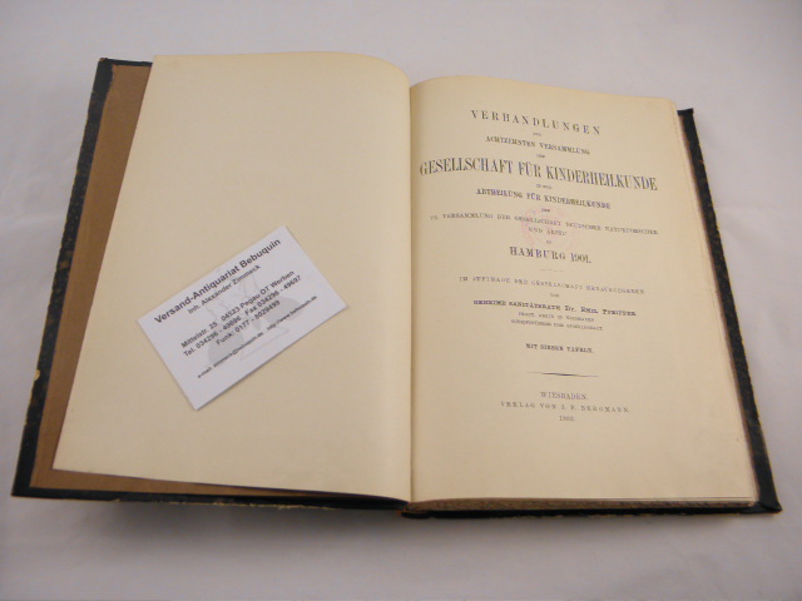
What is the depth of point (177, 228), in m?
0.390
